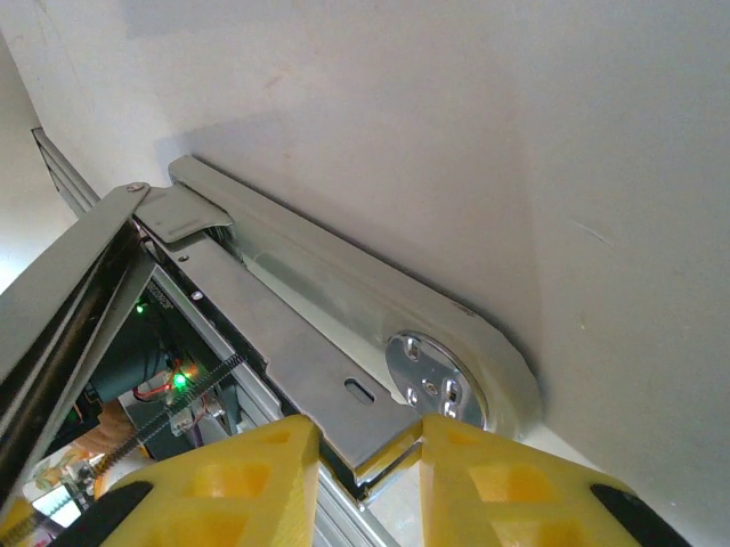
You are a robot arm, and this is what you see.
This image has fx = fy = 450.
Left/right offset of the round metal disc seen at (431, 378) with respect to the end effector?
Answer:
1.4 cm right
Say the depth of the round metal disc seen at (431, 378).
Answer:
9.7 cm
